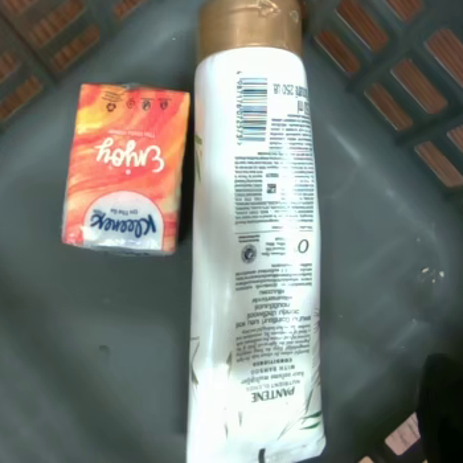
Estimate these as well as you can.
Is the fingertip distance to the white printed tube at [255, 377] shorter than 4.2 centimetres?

Nope

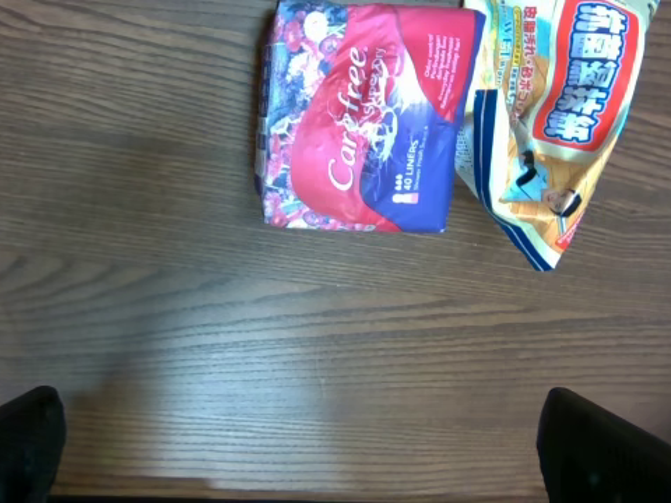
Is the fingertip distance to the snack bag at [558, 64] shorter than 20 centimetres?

Nope

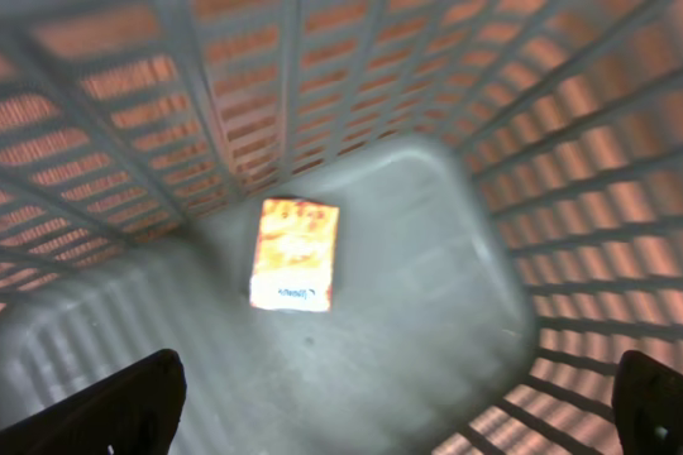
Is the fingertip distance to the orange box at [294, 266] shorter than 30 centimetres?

Yep

